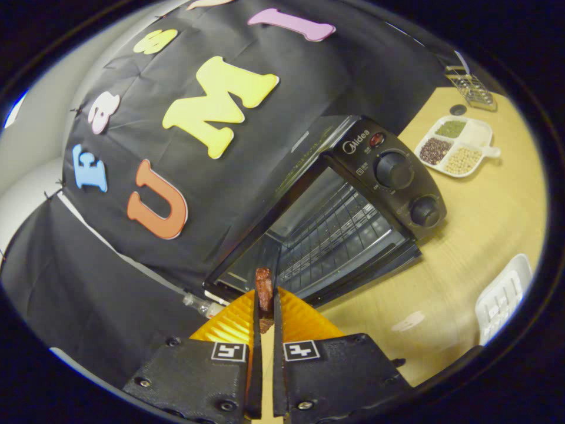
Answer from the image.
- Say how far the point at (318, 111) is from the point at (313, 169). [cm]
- 42.2 centimeters.
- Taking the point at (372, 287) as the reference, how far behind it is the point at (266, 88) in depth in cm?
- 20.0 centimeters.
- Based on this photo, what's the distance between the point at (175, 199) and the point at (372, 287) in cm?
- 65.3 centimeters.
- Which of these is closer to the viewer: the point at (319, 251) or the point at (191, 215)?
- The point at (319, 251).
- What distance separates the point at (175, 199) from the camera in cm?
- 59.8 centimeters.
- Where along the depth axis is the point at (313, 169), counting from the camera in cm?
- 16.2 centimeters.
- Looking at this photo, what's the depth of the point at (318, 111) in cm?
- 46.1 centimeters.
